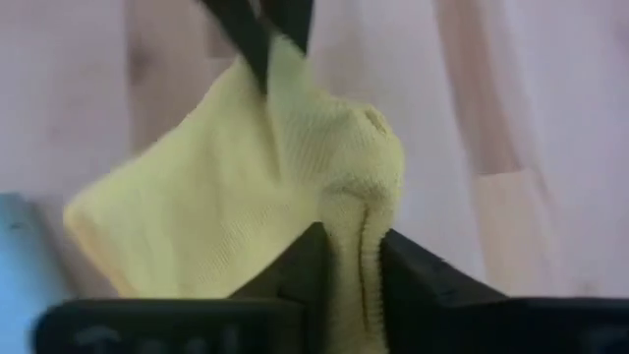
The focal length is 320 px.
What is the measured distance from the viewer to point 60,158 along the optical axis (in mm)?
161

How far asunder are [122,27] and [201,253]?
5.15 inches

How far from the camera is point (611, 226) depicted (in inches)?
6.61

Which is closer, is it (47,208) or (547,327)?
(547,327)

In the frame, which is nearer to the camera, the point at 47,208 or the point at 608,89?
the point at 47,208

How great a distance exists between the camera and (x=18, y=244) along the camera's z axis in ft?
0.48

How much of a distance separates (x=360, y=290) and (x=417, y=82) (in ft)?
0.41

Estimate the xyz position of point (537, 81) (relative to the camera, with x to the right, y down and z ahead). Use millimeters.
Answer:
(125, -55, 177)

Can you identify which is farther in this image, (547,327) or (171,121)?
(171,121)

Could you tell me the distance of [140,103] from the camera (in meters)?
0.17

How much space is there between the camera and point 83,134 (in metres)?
0.16

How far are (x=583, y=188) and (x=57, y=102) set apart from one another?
28.3 centimetres

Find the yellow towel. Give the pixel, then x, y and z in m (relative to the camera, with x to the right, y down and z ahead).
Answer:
[359, 221], at (0.013, 0.013, 0.096)

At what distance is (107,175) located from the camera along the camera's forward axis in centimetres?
16.0

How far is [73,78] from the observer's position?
0.546ft

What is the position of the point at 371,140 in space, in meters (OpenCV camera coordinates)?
(0.019, -0.013, 0.107)

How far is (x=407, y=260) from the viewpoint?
0.07 meters
